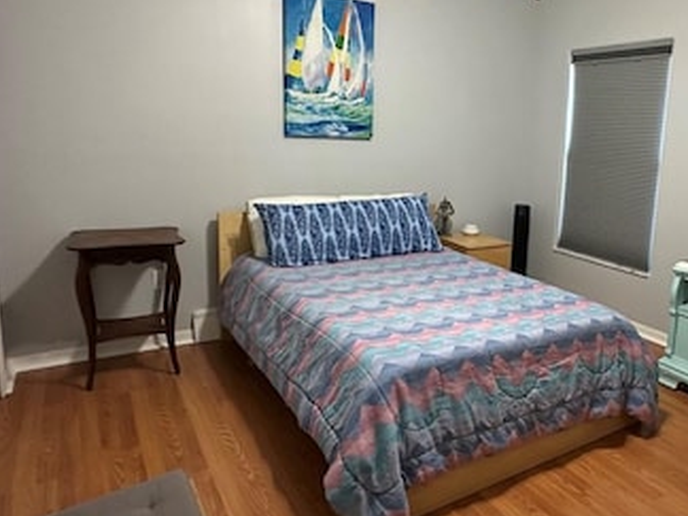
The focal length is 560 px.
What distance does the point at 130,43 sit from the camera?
3.15 m

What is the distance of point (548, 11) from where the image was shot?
12.7 feet

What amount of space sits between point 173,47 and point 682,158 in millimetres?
2994

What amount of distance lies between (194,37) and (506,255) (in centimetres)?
233

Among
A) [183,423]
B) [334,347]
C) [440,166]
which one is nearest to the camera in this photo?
[334,347]

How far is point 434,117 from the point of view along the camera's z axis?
153 inches

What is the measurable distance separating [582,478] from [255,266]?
77.4 inches

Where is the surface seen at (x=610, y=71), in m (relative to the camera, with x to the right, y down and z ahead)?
(1.83, -1.29, 3.44)

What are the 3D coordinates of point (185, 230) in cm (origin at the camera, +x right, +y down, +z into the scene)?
(-84, -18, 348)

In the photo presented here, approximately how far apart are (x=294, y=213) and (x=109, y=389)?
1235 mm

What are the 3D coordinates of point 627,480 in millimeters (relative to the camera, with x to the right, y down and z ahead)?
(1138, 892, 2090)

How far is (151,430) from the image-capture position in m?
2.72

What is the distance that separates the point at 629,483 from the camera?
2075 millimetres

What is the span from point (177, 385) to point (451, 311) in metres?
1.50

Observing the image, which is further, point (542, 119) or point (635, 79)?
point (542, 119)

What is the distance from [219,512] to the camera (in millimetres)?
2155

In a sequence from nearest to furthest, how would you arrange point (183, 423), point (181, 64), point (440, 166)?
point (183, 423), point (181, 64), point (440, 166)

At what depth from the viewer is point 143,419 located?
281 centimetres

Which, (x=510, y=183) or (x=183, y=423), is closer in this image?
(x=183, y=423)

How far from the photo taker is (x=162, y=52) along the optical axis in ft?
10.5

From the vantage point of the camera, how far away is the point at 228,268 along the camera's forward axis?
3.52 metres

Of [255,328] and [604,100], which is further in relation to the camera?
[604,100]

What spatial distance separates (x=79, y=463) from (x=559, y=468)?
187 cm
